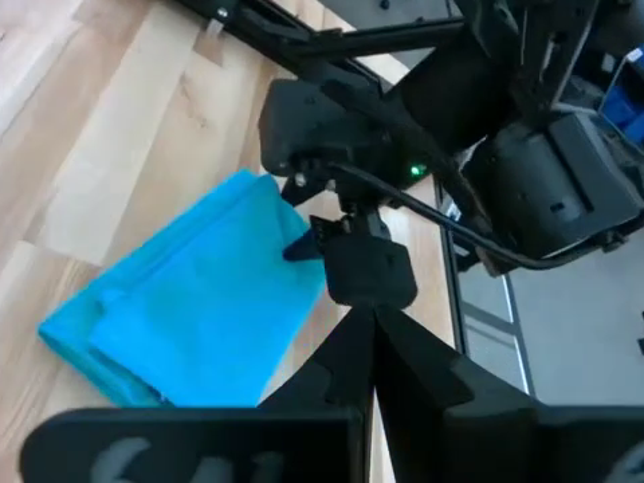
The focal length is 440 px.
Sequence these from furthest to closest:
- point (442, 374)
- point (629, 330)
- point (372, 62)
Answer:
point (629, 330)
point (372, 62)
point (442, 374)

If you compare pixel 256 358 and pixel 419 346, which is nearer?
pixel 419 346

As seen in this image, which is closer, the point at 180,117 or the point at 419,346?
the point at 419,346

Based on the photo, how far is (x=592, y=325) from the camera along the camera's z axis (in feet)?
8.806

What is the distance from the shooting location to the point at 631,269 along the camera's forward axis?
3.599 meters

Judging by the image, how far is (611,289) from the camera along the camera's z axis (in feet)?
10.345

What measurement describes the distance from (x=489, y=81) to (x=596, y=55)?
0.157 feet

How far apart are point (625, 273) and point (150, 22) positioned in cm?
410.8

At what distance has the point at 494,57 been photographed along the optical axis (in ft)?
0.702

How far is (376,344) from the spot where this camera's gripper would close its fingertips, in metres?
0.023

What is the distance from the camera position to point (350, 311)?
0.320 ft

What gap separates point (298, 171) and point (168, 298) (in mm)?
109

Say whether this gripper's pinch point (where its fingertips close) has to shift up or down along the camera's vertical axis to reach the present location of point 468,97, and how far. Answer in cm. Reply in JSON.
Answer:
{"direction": "up", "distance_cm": 9.5}

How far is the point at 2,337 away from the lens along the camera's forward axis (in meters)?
0.217

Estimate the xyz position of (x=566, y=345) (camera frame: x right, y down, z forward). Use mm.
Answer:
(1365, 580, 2379)

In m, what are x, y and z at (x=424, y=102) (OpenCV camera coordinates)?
(0.056, -0.076, 0.237)

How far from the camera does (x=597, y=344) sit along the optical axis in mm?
2598

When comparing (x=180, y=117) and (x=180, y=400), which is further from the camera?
(x=180, y=117)

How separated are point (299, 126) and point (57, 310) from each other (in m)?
0.162

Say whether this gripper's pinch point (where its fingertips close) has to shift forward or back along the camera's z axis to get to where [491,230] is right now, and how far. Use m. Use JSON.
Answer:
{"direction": "forward", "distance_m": 0.112}

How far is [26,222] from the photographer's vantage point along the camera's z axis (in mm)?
250

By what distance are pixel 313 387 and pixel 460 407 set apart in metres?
0.021

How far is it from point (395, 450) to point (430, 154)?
0.622 ft

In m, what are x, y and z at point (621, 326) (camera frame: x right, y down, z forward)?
(2.066, 0.587, 2.927)

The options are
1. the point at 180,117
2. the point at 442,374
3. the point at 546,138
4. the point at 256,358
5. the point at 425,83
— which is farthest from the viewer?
the point at 180,117

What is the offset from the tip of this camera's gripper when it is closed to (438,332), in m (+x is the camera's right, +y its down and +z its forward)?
(0.101, 0.068, 0.310)

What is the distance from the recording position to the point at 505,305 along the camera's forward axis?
86.92 inches
